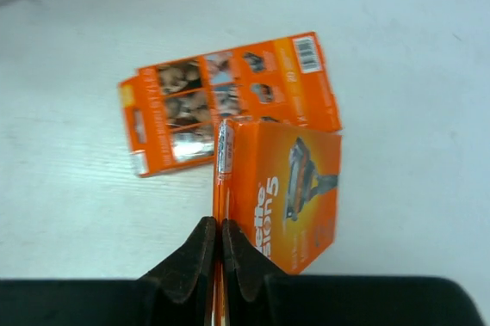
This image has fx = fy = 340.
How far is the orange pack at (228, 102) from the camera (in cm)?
32.2
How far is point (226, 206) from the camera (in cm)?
14.1
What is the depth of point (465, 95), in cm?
34.3
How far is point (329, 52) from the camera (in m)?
0.34
